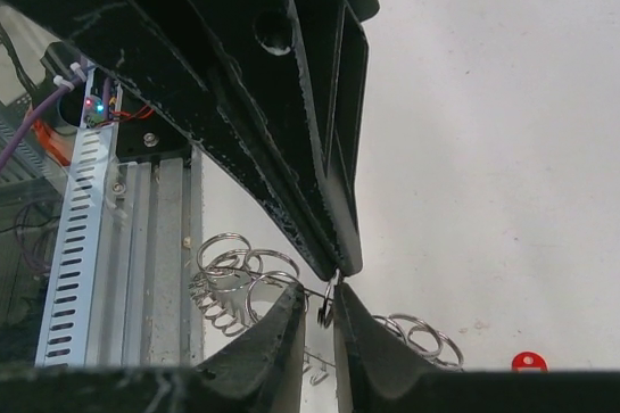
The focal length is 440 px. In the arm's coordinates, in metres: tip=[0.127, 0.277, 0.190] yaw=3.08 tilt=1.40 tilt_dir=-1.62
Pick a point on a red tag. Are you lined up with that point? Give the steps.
Red tag: at (528, 361)
Where the gripper would land if lowered vertically: (319, 292)
Gap right in the image: about 0.134 m
Gap up in the image: about 0.020 m (measured parallel to the ground, though from here the point appears below the landing spot)
Image right, in the arm's axes = (cos(yaw), sin(yaw)) = (cos(3.08), sin(3.08)) = (-0.998, 0.062)
Image up, in the arm's axes = (-sin(yaw), cos(yaw)) = (-0.062, -0.998)
Move = gap right * image right + gap up * image up = 0.134 * (-0.998, 0.062) + 0.020 * (-0.062, -0.998) = (-0.135, -0.012) m
Goal = tip + move = (0.127, 0.277) + (-0.135, -0.012) = (-0.008, 0.265) m
Length of the move = sqrt((-0.135)^2 + (-0.012)^2) = 0.136 m
Lined up (within 0.02 m)? 0.136 >= 0.02, so no
